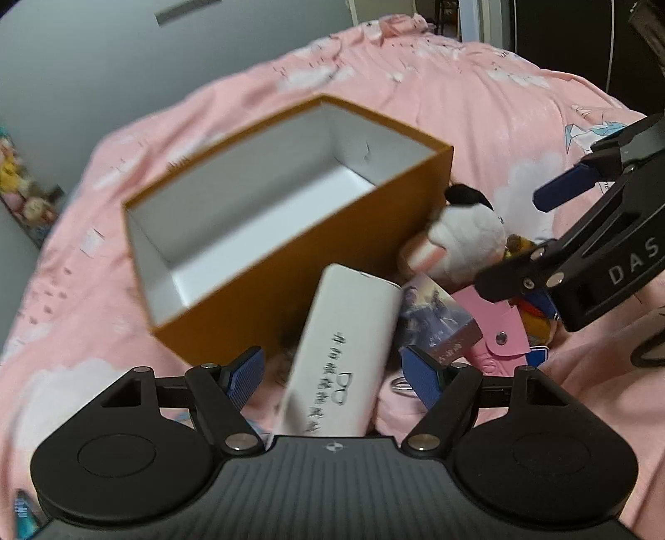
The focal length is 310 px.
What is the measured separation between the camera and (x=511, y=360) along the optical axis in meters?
0.212

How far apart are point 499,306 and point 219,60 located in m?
2.126

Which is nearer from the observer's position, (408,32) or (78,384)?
(78,384)

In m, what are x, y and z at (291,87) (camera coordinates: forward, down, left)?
(0.677, -0.481, 0.107)

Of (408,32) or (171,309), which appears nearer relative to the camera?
(171,309)

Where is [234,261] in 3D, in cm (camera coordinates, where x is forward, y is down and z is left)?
(37.3, -2.0, 12.4)

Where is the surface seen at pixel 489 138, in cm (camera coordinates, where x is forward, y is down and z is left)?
(30.9, -16.5, -18.6)

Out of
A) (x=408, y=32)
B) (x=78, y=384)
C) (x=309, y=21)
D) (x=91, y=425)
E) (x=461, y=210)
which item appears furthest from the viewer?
(x=309, y=21)

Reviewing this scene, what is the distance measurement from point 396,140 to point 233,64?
1929mm

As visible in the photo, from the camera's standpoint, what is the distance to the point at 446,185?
0.287 meters

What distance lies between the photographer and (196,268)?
1.224 feet

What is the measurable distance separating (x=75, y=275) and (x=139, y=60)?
1.778m

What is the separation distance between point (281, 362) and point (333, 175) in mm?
280

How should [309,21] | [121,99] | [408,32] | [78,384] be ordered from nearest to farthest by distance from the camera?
1. [78,384]
2. [408,32]
3. [121,99]
4. [309,21]

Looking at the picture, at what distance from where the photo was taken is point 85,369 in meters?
0.192

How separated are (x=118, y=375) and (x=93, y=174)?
0.850m

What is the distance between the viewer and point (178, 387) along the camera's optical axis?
3.39 inches

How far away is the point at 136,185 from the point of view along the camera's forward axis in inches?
20.45

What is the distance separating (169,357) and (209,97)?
2.137 ft

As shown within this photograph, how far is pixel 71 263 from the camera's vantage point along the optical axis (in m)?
0.403

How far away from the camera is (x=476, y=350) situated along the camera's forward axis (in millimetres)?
230

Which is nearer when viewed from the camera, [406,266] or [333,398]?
[333,398]

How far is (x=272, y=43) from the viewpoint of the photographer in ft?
5.284
